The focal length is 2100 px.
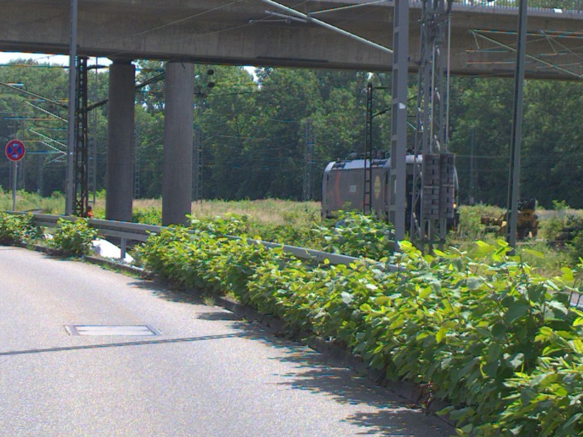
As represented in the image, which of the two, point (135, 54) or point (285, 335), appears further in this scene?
point (135, 54)

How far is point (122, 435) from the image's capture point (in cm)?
1294

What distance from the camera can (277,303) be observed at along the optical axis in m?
23.9

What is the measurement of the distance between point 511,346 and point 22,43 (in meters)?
64.6

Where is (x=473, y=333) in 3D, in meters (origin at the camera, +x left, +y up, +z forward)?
(-1.12, -0.71, 12.96)

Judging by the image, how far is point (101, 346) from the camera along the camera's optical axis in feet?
66.1

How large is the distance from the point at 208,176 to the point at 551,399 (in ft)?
203

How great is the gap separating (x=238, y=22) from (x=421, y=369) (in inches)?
2285

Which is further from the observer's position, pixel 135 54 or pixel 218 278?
pixel 135 54

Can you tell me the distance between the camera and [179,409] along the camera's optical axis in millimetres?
14433

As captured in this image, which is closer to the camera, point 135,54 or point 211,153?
point 211,153

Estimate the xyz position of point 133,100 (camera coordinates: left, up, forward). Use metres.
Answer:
(5.88, 4.37, 78.26)

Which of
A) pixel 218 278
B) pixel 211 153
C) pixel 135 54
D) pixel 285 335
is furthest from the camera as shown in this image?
pixel 135 54

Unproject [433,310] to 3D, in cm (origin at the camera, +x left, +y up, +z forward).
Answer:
(-91, -59, 1348)

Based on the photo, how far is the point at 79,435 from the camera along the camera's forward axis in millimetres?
12894

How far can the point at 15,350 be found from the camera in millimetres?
19462

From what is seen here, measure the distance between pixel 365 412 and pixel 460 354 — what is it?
189 cm

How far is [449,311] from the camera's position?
13769 millimetres

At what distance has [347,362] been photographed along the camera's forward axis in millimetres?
18531

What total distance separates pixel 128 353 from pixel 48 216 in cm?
3533

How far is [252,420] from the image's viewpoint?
45.4ft

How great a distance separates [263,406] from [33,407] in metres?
1.62

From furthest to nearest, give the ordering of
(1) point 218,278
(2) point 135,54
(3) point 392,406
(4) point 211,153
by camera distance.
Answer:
1. (2) point 135,54
2. (4) point 211,153
3. (1) point 218,278
4. (3) point 392,406
